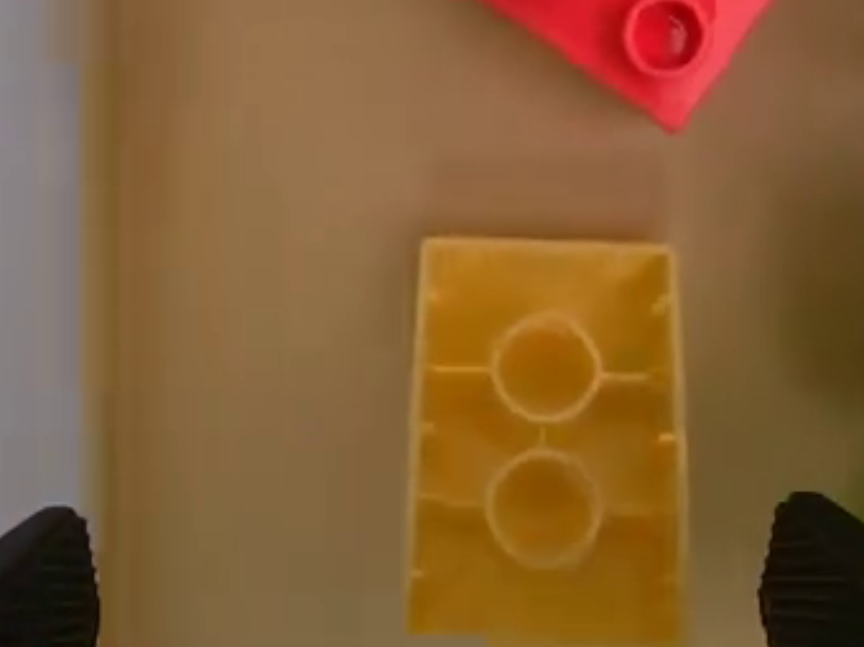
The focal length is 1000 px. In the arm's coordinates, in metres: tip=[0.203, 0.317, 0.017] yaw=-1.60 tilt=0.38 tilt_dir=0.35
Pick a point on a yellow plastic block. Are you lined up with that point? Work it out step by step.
Yellow plastic block: at (546, 444)
Spot straight below the gripper: (464, 454)
Gap right in the picture ≈ 0.010 m
Gap up in the picture ≈ 0.000 m
Picture right, in the arm's axes = (cos(yaw), sin(yaw)) = (cos(-1.60), sin(-1.60)) = (-0.029, -1.000)
Picture up, in the arm's axes = (-sin(yaw), cos(yaw)) = (1.000, -0.029)
Move = gap right × picture right + gap up × picture up = 0.010 × (-0.029, -1.000) + 0.000 × (1.000, -0.029) = (0.000, -0.010) m
Target = tip + move = (0.203, 0.317) + (0.000, -0.010) = (0.203, 0.307) m
Distance to move = √(0.000² + (-0.010)²) = 0.010 m
Lined up (within 0.02 m)? 0.010 < 0.02, so yes
